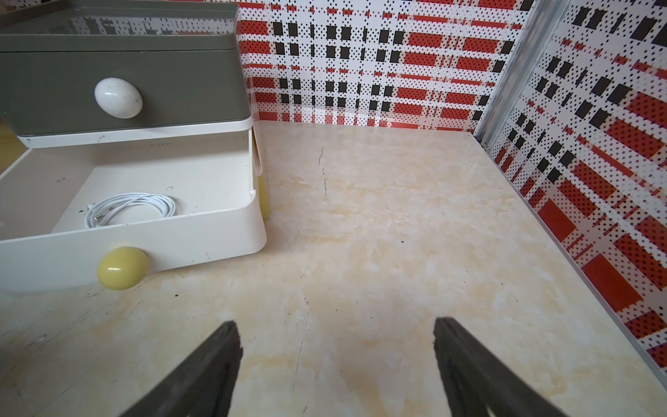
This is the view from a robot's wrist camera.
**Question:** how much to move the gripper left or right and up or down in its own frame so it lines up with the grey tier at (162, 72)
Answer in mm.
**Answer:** Left: 151 mm, up: 93 mm.

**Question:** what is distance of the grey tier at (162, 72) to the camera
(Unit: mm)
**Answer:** About 200 mm.

